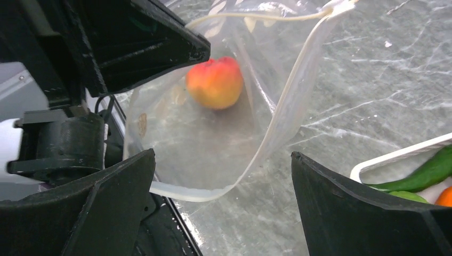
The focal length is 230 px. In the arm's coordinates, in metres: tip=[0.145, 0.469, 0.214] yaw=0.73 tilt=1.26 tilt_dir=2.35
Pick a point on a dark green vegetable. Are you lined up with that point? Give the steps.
Dark green vegetable: at (434, 172)
Going straight down, the gripper lands at: (247, 192)
Offset right in the picture ≈ 0.233 m
Offset up in the picture ≈ 0.016 m
Picture right, in the arm's axes = (cos(yaw), sin(yaw)) = (cos(0.73), sin(0.73)) = (0.745, 0.667)
Picture up, in the arm's axes = (-sin(yaw), cos(yaw)) = (-0.667, 0.745)
Move = offset right × picture right + offset up × picture up = 0.233 × (0.745, 0.667) + 0.016 × (-0.667, 0.745) = (0.163, 0.167) m
Goal = tip + move = (0.145, 0.469) + (0.163, 0.167) = (0.308, 0.636) m
Length of the move = √(0.163² + 0.167²) = 0.233 m
Lined up (within 0.02 m)? 0.233 ≥ 0.02, so no
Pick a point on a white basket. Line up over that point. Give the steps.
White basket: at (393, 165)
Going straight down, the gripper lands at: (247, 192)
Offset right in the picture ≈ 0.201 m
Offset up in the picture ≈ 0.031 m
Picture right, in the arm's axes = (cos(yaw), sin(yaw)) = (cos(0.73), sin(0.73)) = (0.745, 0.667)
Picture up, in the arm's axes = (-sin(yaw), cos(yaw)) = (-0.667, 0.745)
Move = offset right × picture right + offset up × picture up = 0.201 × (0.745, 0.667) + 0.031 × (-0.667, 0.745) = (0.129, 0.157) m
Goal = tip + move = (0.145, 0.469) + (0.129, 0.157) = (0.274, 0.626) m
Length of the move = √(0.129² + 0.157²) = 0.203 m
Lined up already (within 0.02 m)? 0.203 ≥ 0.02, so no
